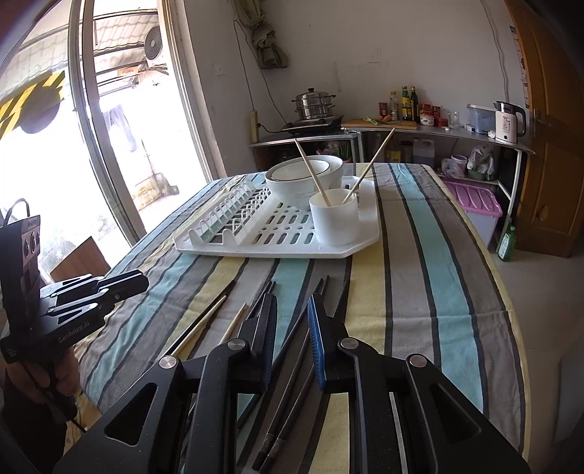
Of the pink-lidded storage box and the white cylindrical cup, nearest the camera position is the white cylindrical cup.
